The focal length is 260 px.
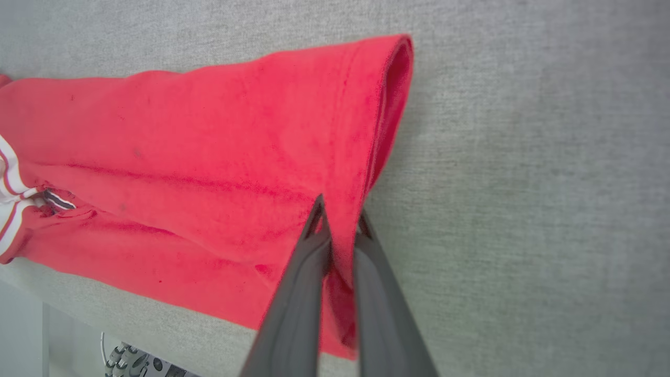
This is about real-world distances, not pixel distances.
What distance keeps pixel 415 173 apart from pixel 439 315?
0.07 m

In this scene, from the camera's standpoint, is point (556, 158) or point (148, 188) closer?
point (556, 158)

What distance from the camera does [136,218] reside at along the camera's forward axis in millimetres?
163

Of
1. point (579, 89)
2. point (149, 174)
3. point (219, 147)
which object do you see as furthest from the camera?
point (149, 174)

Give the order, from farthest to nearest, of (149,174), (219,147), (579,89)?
(149,174), (219,147), (579,89)

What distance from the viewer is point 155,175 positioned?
0.16m

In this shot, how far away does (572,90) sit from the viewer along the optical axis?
9.6 cm

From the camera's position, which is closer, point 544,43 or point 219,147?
point 544,43

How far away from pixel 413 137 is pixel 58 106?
26.7 centimetres

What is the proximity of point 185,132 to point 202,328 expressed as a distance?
12.6 centimetres

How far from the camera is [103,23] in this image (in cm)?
18.6

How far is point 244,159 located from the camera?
0.14 metres

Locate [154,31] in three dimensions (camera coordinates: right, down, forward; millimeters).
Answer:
(-119, -102, 165)

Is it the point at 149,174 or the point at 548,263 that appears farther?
the point at 149,174

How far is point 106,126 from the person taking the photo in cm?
16.8

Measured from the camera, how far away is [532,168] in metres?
0.10

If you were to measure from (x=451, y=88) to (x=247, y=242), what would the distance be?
0.12 m

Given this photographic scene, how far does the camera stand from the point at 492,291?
108 millimetres

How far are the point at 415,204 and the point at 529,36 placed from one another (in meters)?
0.08

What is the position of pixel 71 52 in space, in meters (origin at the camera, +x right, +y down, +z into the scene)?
(-0.216, -0.109, 0.199)

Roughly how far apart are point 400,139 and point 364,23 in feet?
0.19

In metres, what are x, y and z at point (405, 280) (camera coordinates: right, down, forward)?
(0.034, 0.045, 0.118)

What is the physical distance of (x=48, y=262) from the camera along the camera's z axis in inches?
8.52
